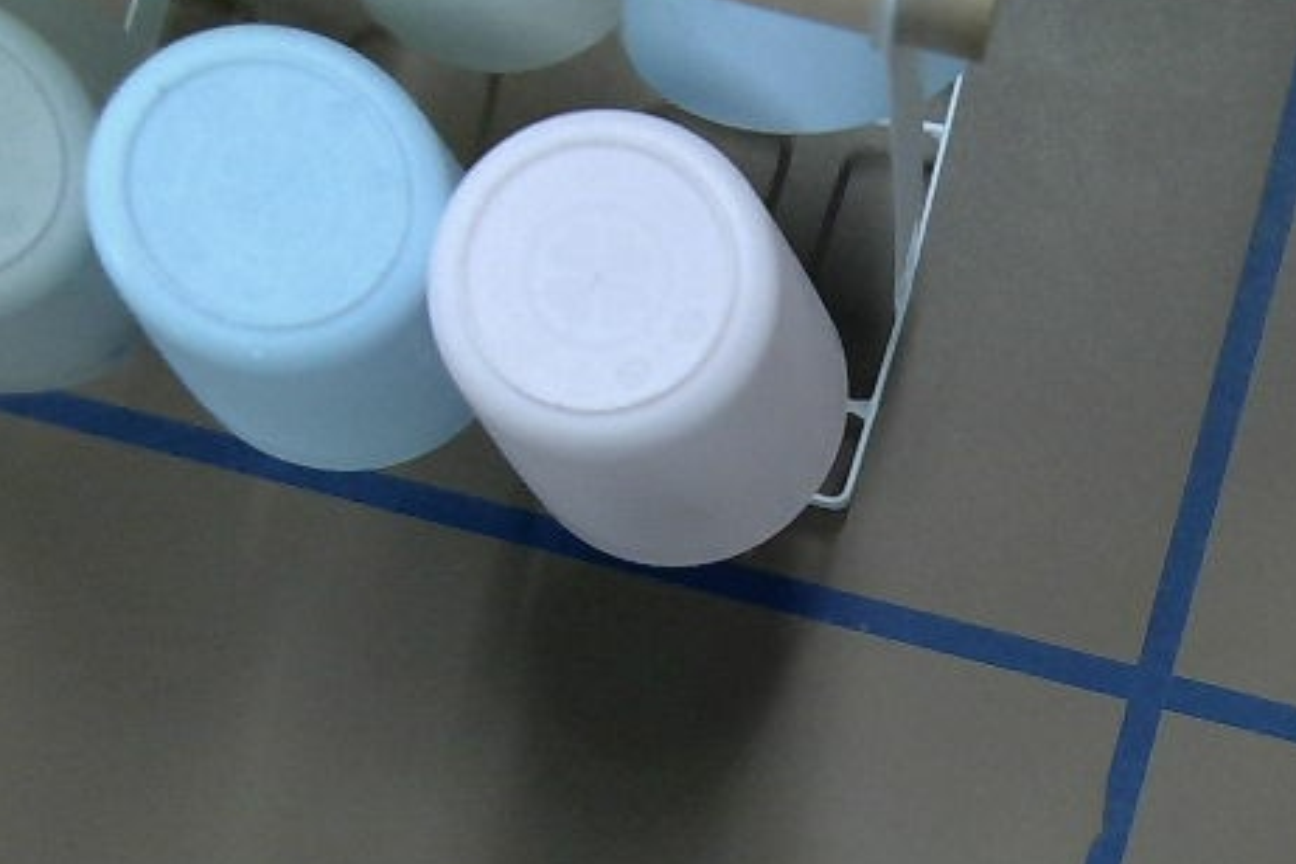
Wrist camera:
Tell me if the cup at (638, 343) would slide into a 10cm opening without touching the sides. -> Yes.
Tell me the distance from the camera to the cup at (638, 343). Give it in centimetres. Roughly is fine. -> The camera is 21cm from the cup at (638, 343).
